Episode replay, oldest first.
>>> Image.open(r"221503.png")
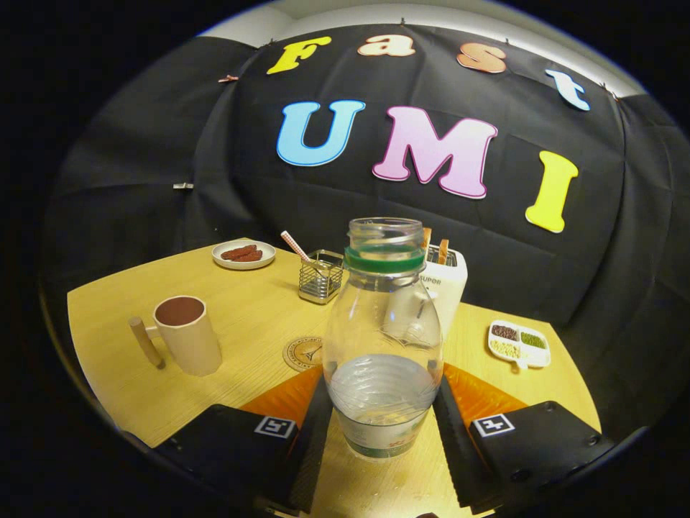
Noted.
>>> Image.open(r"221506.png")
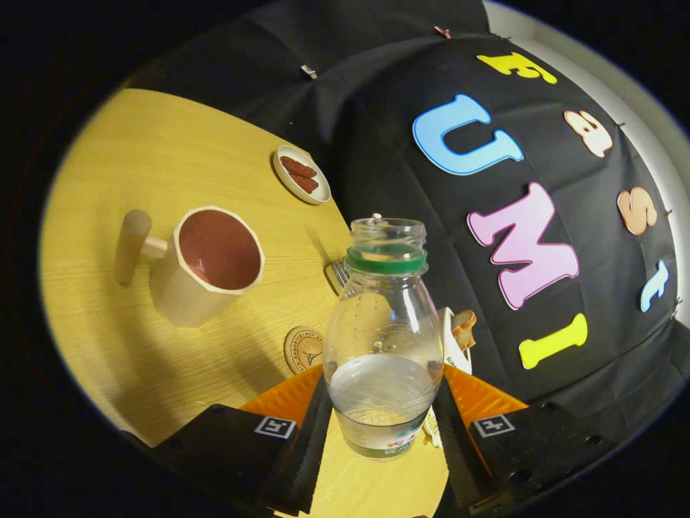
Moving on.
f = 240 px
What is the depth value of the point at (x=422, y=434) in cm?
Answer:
35cm.
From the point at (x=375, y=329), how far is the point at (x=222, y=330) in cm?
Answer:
22cm.
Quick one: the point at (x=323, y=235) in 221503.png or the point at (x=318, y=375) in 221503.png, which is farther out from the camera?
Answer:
The point at (x=323, y=235) in 221503.png.
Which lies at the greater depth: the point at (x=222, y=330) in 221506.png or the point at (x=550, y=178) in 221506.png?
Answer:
The point at (x=550, y=178) in 221506.png.
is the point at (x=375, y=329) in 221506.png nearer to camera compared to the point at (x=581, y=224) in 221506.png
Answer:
Yes.
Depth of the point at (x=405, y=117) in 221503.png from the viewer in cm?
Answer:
61cm.
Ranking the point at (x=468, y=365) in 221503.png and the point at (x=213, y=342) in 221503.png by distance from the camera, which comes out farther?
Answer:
The point at (x=468, y=365) in 221503.png.
